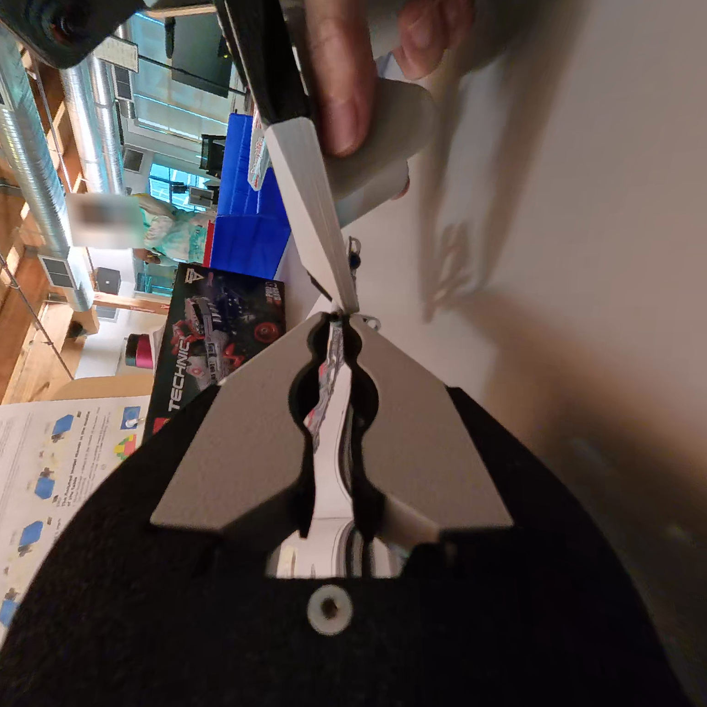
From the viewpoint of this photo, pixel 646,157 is 3.9 inches away.
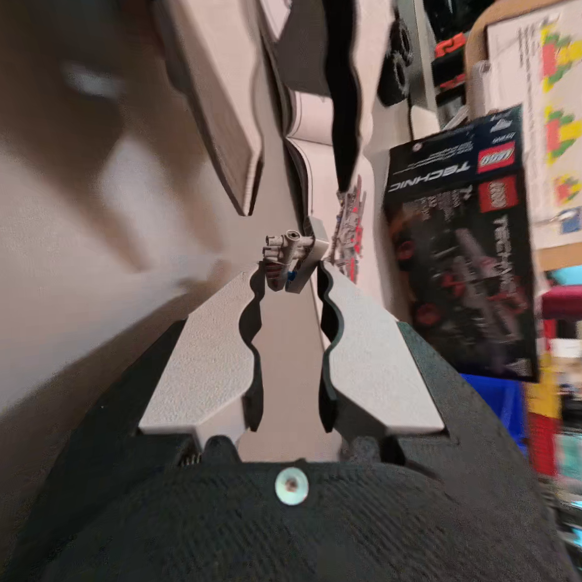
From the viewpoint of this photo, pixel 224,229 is 7.1 inches away.
